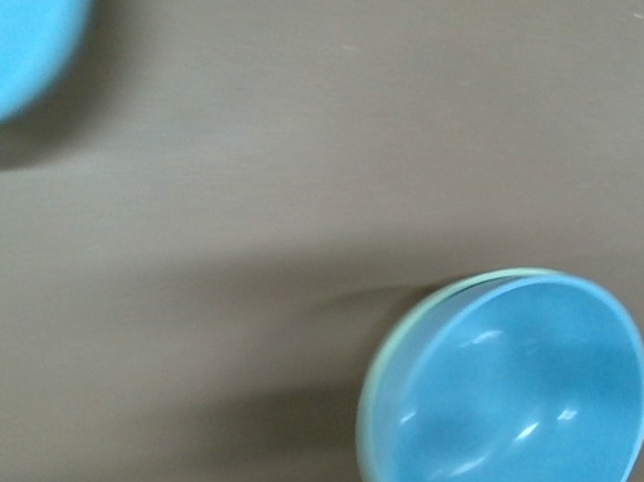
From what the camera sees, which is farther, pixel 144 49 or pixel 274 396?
pixel 274 396

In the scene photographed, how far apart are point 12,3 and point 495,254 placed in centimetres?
24.9

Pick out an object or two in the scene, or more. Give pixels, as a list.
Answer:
- green bowl (368, 427)

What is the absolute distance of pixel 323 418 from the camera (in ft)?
0.986

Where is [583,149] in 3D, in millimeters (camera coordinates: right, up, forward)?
(140, 49, 305)

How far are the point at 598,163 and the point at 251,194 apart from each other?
0.185 metres

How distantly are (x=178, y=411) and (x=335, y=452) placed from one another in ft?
0.278

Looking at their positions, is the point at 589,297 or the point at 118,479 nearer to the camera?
the point at 589,297

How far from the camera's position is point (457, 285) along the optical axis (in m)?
0.288

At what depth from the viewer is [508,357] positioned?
0.963 ft

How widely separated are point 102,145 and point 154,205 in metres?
0.034

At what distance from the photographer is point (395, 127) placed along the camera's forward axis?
292 millimetres

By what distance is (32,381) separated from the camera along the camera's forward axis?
0.925 ft

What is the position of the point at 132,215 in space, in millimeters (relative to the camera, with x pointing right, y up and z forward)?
(-88, 11, 280)

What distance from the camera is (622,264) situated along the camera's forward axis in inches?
12.35

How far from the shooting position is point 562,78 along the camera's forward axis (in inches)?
11.82

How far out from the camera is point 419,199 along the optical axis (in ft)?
0.974
